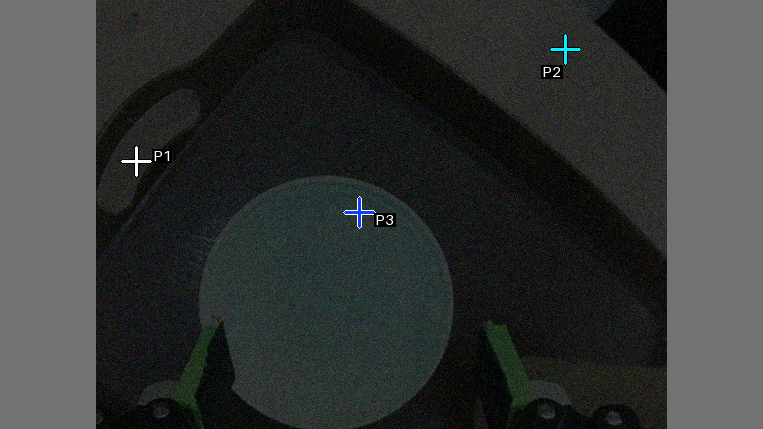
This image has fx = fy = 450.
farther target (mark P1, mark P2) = mark P2
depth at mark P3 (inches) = 8
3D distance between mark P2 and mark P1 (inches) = 12
